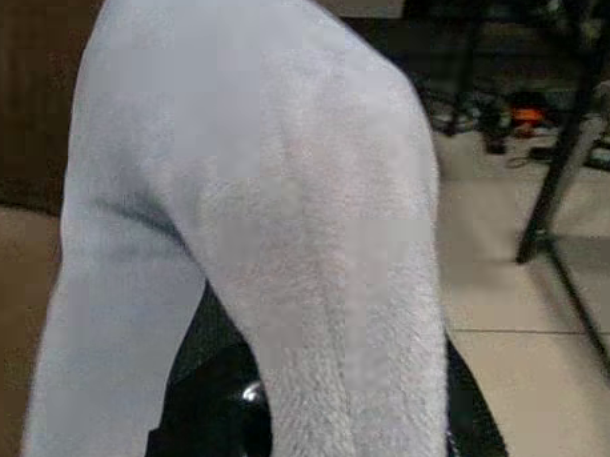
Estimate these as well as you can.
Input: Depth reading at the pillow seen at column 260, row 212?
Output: The pillow seen at column 260, row 212 sits about 6.4 cm away.
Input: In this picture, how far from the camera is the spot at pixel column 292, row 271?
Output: Maybe 6.1 cm.
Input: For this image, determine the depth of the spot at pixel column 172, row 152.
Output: It's roughly 8.7 cm from the lens.
